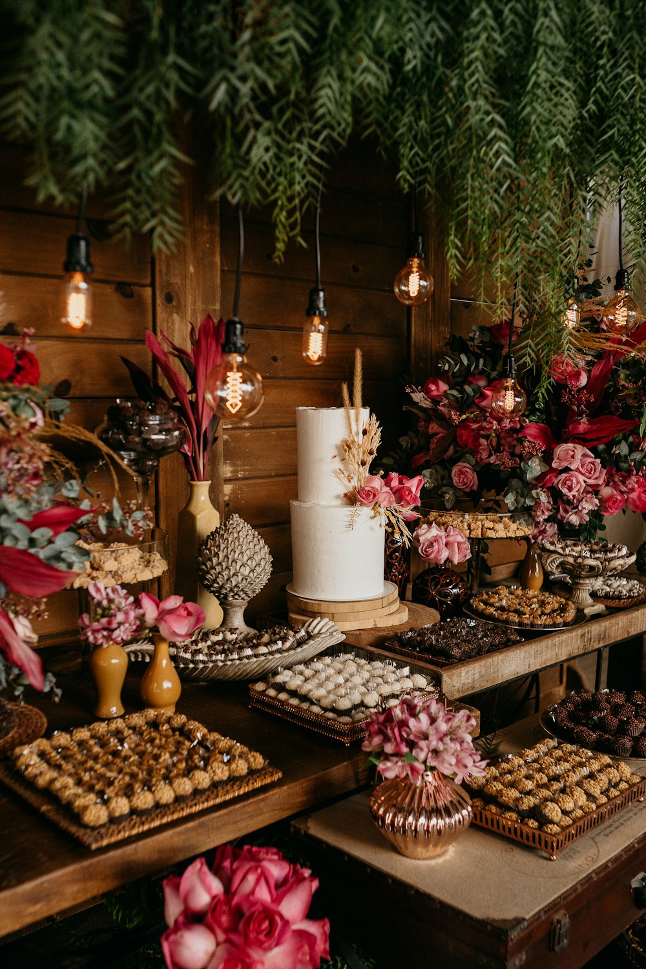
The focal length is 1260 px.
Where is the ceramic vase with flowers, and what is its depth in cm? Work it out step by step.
Position in the image: (194, 445)
Opposite edges: (191, 329), (211, 628)
Apparent size = √((211 - 191)² + (628 - 329)²) = 300 px
Real size ≈ 51.3 cm
Distance = focal length × real size / apparent size = 1260 × 51.3 / 300 = 215.5 cm
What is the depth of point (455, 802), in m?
1.733
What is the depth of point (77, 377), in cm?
213.0
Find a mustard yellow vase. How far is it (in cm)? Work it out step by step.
Position in the image: (188, 550)
Opposite edges: (194, 482), (205, 627)
Apparent size = √((205 - 194)² + (627 - 482)²) = 145 px
Real size ≈ 25.0 cm
Distance = focal length × real size / apparent size = 1260 × 25.0 / 145 = 217.2 cm
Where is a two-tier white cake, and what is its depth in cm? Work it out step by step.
Position in the image: (330, 517)
Opposite edges: (317, 409), (342, 599)
Apparent size = √((342 - 317)² + (599 - 409)²) = 192 px
Real size ≈ 34.1 cm
Distance = focal length × real size / apparent size = 1260 × 34.1 / 192 = 223.8 cm
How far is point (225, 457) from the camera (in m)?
2.381
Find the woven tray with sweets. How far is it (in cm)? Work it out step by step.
Position in the image: (338, 692)
Opposite edges: (249, 701), (431, 682)
Apparent size = √((431 - 249)² + (701 - 682)²) = 183 px
Real size ≈ 28.1 cm
Distance = focal length × real size / apparent size = 1260 × 28.1 / 183 = 193.5 cm
